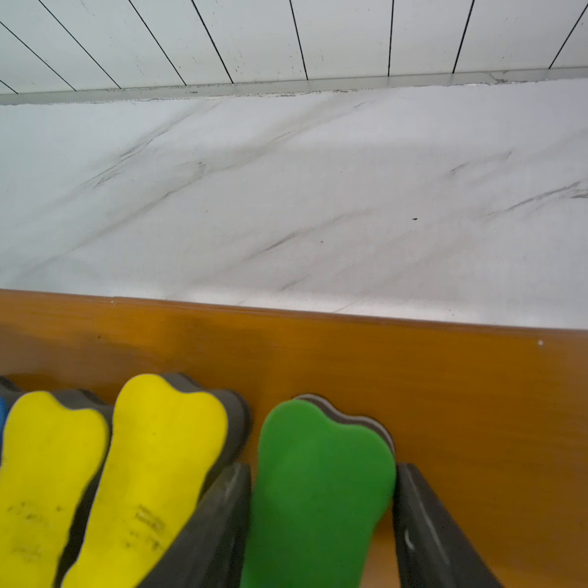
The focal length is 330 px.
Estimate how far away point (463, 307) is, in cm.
25.0
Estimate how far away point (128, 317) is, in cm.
13.0
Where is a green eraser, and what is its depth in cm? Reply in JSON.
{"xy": [329, 511], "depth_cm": 7.8}
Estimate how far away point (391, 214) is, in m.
0.27
